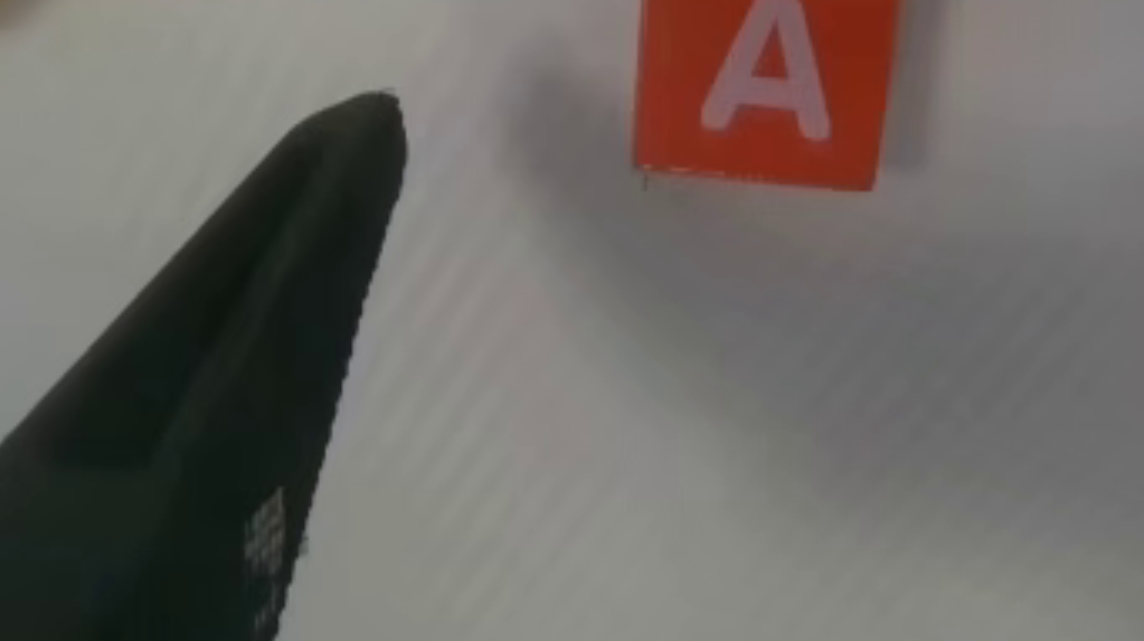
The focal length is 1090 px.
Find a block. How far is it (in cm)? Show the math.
Pixel: (769, 55)
Opposite edges: (639, 44), (889, 68)
Size in the image = √((889 − 639)² + (68 − 44)²) = 251 px
Actual size ≈ 3.0 cm
Depth = focal length × actual size ÷ size in the image = 1090 × 3.0 ÷ 251 = 13.0 cm
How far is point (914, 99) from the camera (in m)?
0.145
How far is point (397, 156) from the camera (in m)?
0.125
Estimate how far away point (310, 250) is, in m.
0.100
